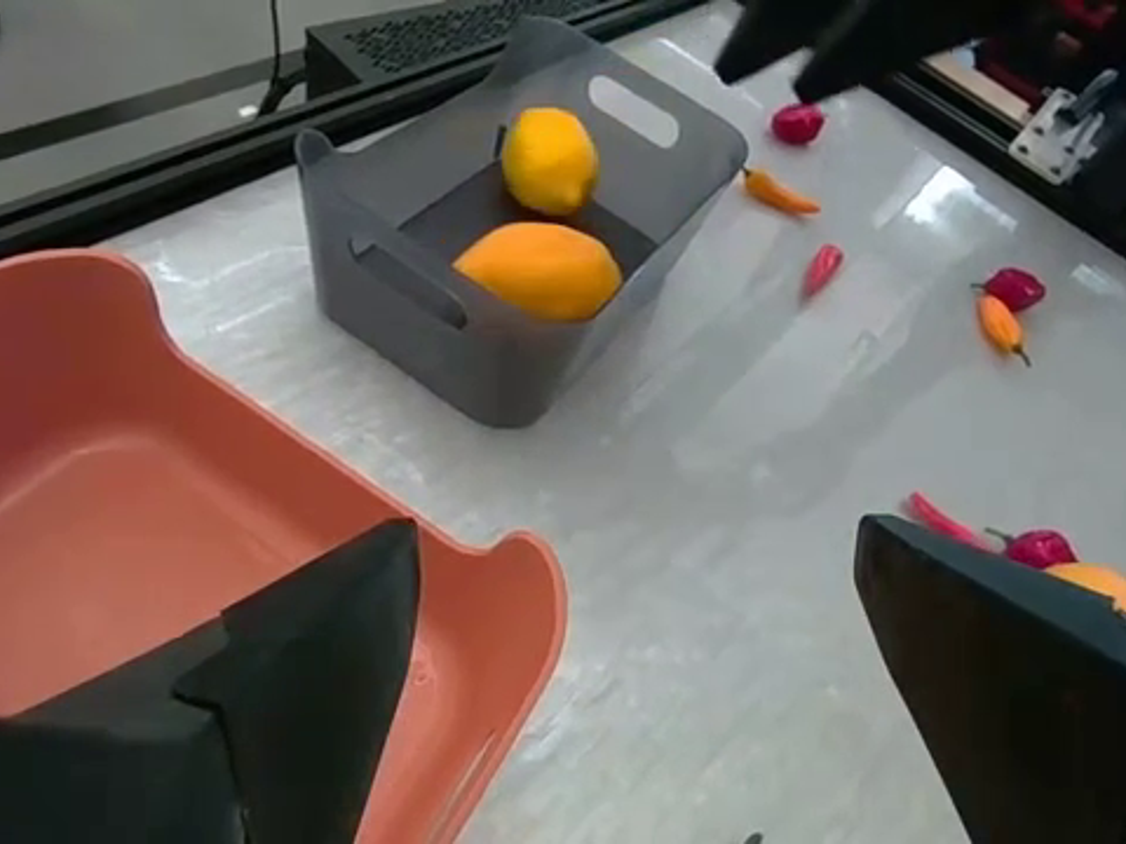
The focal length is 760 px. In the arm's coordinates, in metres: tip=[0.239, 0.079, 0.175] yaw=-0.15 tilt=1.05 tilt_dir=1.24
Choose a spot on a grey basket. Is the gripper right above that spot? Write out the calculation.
Grey basket: pixel (404, 200)
Going straight down, the gripper lands at: (480, 756)
Gap right in the image ≈ -0.049 m
Gap up in the image ≈ 0.278 m
Image right, in the arm's axes = (cos(yaw), sin(yaw)) = (cos(-0.15), sin(-0.15)) = (0.989, -0.149)
Image up, in the arm's axes = (-sin(yaw), cos(yaw)) = (0.149, 0.989)
Move = gap right × image right + gap up × image up = -0.049 × (0.989, -0.149) + 0.278 × (0.149, 0.989) = (-0.007, 0.282) m
New position = tip + move = (0.239, 0.079) + (-0.007, 0.282) = (0.232, 0.361) m
Length of the move = √((-0.007)² + 0.282²) = 0.282 m
Lined up (within 0.02 m)? 0.282 ≥ 0.02, so no
